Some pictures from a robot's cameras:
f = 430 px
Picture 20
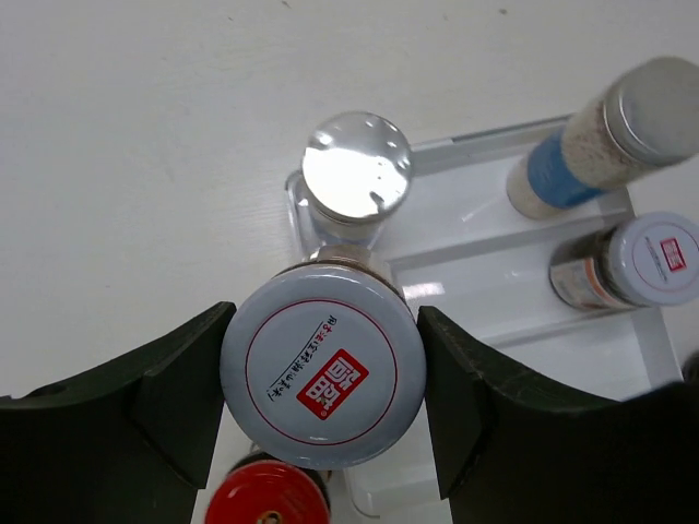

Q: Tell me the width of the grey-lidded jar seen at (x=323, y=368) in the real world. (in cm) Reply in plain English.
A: 6.0 cm wide.
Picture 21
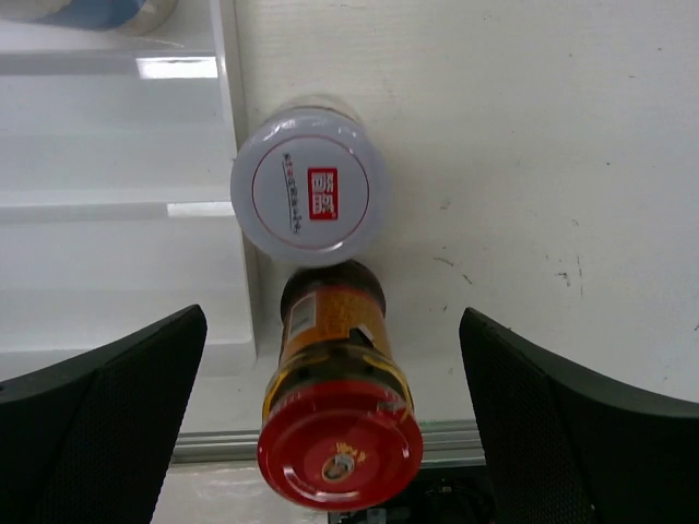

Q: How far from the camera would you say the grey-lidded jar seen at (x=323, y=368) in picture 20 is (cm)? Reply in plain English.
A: Around 12.1 cm.
